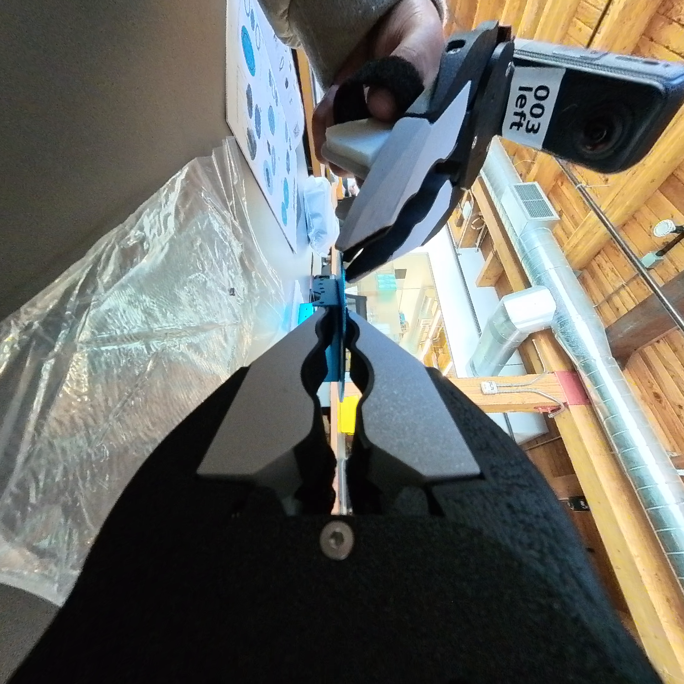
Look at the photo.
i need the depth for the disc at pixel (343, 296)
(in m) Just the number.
0.121
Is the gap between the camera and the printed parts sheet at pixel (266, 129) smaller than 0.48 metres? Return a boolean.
True
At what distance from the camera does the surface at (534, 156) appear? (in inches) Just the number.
149.5
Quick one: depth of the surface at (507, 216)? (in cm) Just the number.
342.5
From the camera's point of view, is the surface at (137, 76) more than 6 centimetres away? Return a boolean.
True
